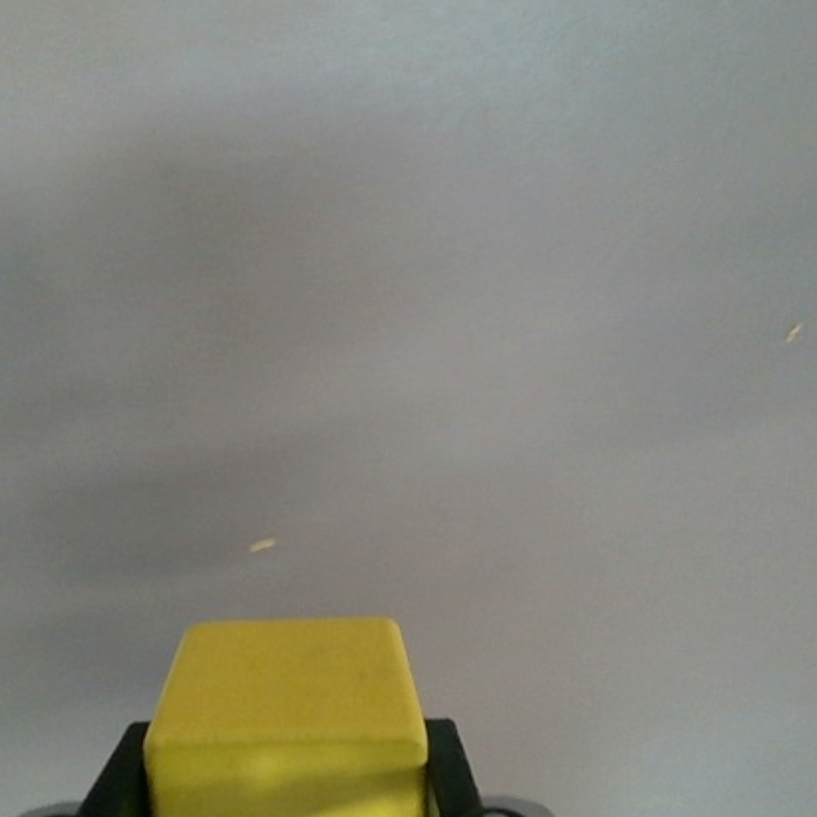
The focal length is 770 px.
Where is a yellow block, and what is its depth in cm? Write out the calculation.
Pixel: (287, 736)
Opposite edges: (150, 784), (422, 784)
Span in the image = 422 − 150 = 272 px
Actual span ≈ 4.9 cm
Distance from the camera = focal length × actual span ÷ span in the image = 770 × 4.9 ÷ 272 = 13.9 cm
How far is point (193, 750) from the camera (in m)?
0.14
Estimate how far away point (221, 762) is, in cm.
13.7
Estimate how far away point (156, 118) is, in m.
0.28
